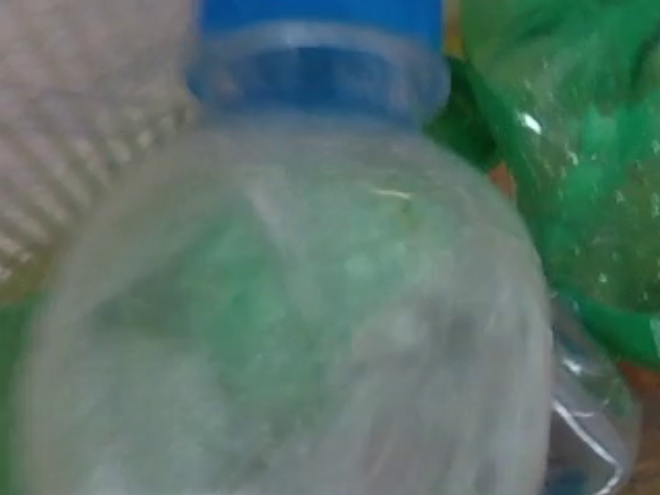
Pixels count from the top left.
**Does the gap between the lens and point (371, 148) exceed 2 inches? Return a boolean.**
True

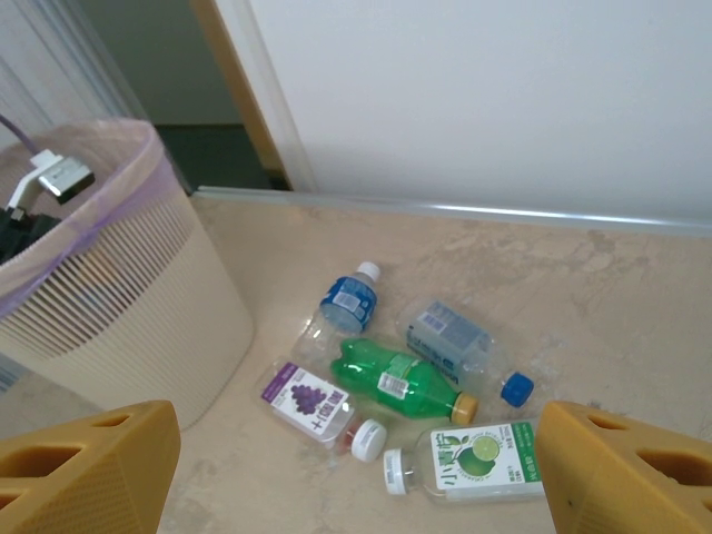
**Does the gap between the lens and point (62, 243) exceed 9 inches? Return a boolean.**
True

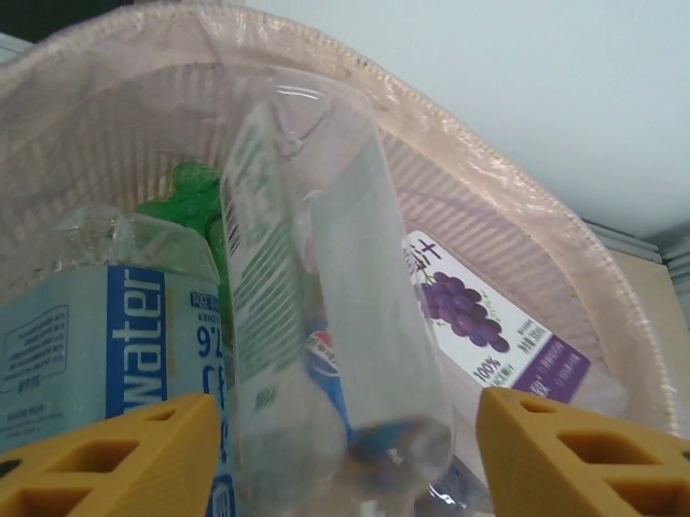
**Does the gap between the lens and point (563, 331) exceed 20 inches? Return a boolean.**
False

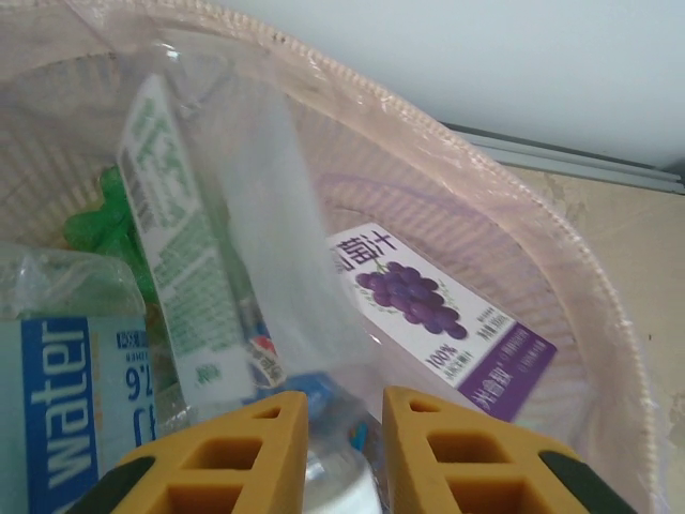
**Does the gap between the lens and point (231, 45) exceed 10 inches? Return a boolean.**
False

